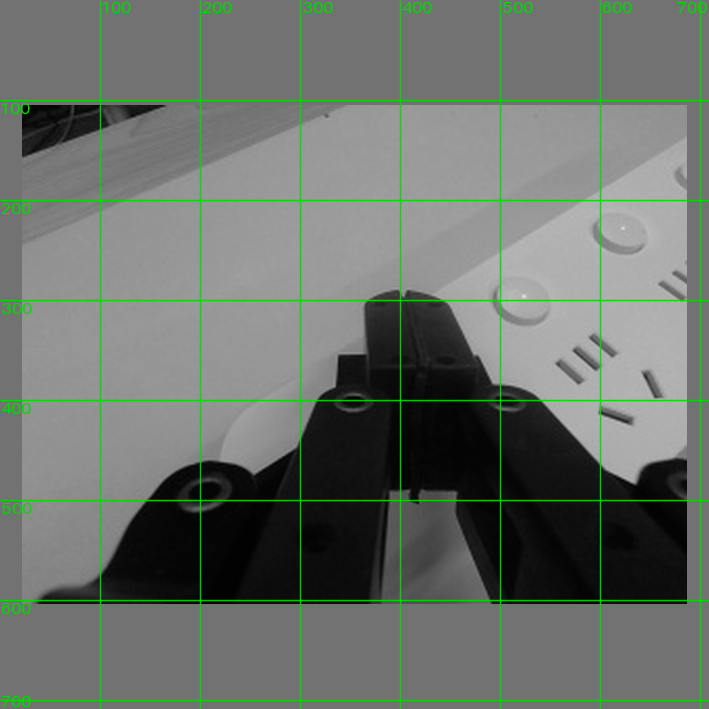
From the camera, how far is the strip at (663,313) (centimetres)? 11.6cm.
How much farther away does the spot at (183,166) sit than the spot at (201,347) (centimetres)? 8.7cm.
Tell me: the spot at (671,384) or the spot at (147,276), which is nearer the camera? The spot at (671,384).
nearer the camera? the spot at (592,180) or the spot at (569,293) The spot at (569,293).
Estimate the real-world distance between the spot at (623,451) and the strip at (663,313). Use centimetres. 4.3cm.
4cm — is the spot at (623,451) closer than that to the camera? No.
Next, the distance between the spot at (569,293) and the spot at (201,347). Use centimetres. 11.9cm.
